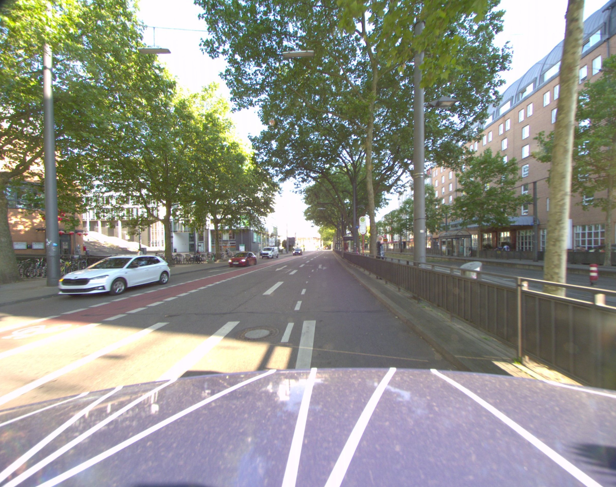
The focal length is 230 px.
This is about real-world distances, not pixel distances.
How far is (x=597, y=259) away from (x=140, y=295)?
24.9m

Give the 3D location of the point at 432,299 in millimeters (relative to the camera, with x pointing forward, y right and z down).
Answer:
(4569, 2521, 1137)

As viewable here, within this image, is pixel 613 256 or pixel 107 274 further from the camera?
pixel 613 256

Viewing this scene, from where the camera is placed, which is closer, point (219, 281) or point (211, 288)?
point (211, 288)

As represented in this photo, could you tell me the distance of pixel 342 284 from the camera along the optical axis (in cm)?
1036

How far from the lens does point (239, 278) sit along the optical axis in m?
13.5

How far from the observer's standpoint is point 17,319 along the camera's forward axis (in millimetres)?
6391

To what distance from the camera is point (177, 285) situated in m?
11.7

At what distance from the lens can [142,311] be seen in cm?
678

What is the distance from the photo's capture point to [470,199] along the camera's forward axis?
82.9 feet

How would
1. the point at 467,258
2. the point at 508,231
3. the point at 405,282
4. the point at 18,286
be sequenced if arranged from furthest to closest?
the point at 508,231, the point at 467,258, the point at 18,286, the point at 405,282

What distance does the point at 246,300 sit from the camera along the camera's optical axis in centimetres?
768

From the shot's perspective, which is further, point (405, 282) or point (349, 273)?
point (349, 273)

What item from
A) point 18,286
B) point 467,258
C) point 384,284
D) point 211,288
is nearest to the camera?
point 384,284

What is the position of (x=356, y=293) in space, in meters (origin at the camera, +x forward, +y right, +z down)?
(8.16, 1.75, 1.78)

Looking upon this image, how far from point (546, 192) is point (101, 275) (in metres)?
44.9

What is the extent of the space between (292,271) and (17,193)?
47.2 feet

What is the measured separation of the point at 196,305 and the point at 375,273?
22.4ft

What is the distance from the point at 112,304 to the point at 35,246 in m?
34.9

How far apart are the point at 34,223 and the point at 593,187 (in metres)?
54.3

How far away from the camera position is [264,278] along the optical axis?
521 inches

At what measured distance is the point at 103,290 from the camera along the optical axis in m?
8.16

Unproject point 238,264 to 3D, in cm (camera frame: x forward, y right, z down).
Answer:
(2182, -646, 200)
